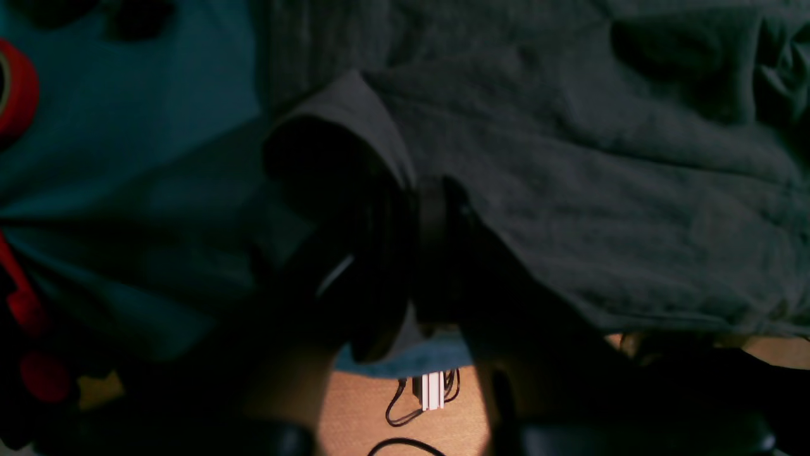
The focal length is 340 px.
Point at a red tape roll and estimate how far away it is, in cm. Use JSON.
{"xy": [16, 95], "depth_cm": 13.1}
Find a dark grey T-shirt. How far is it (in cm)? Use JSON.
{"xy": [602, 190], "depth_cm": 17.0}
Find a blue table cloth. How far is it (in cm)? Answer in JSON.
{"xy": [139, 158], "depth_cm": 14.6}
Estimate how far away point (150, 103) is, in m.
0.145
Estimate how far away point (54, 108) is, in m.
0.140
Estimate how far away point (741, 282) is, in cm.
18.7
